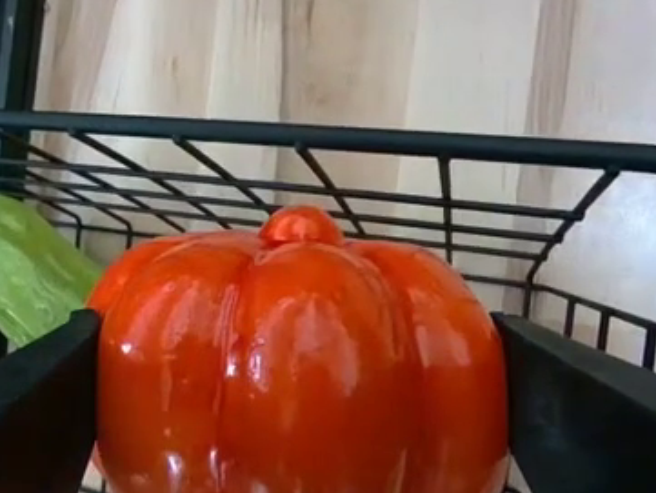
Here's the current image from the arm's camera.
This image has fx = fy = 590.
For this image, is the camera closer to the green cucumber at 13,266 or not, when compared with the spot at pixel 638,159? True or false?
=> False.
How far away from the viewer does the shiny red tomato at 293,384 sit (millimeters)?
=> 80 millimeters.
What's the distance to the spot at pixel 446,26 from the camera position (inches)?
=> 9.3 inches.
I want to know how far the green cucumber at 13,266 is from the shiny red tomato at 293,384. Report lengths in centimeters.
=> 18.4 centimeters.
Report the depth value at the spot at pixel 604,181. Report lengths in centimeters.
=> 11.7 centimeters.
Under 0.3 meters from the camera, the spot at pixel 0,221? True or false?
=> True.
